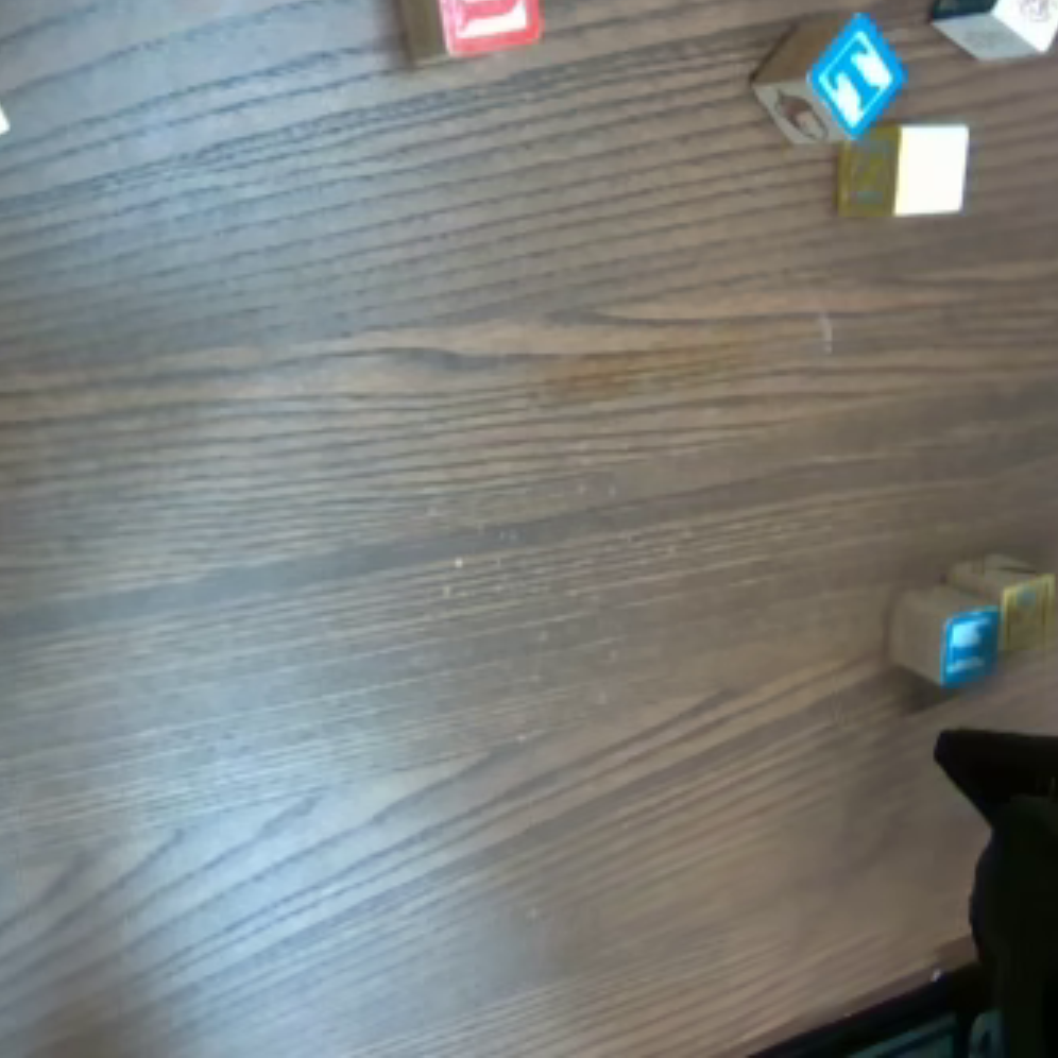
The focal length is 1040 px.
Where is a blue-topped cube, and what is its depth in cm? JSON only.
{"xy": [830, 74], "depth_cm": 33.5}
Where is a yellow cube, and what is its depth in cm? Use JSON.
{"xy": [903, 180], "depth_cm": 35.9}
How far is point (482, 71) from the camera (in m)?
0.33
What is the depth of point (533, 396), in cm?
36.4
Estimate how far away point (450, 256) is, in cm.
34.0
